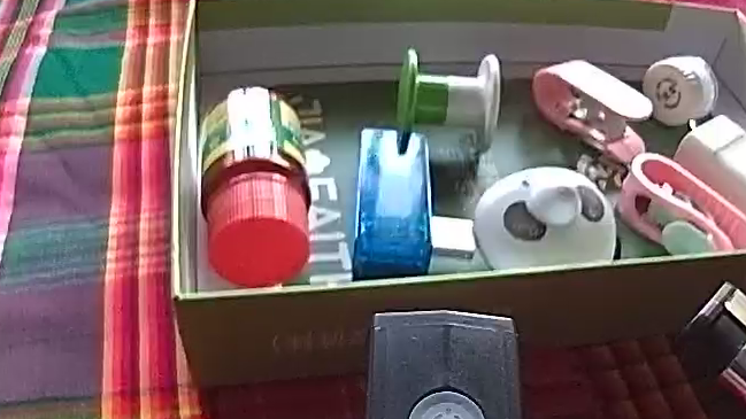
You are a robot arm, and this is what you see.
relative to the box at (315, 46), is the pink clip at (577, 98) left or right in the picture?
right

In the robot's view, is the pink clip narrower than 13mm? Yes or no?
no

